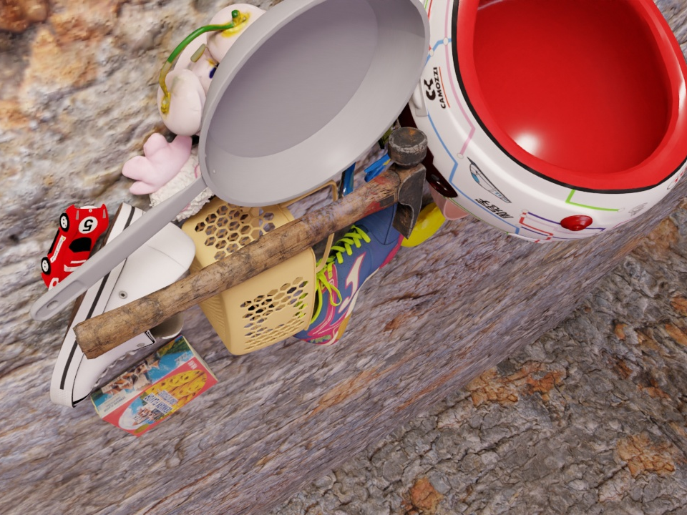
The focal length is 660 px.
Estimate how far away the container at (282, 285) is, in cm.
71.0
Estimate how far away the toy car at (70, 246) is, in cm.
58.3
